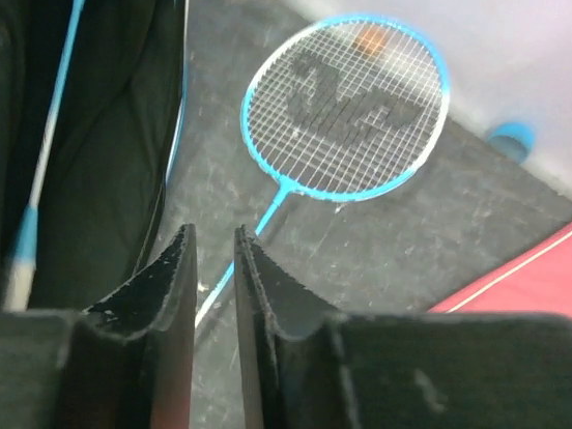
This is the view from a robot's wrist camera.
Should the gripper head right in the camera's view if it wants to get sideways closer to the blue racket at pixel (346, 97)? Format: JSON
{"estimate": "yes"}
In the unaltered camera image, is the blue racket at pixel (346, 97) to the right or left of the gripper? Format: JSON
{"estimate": "right"}
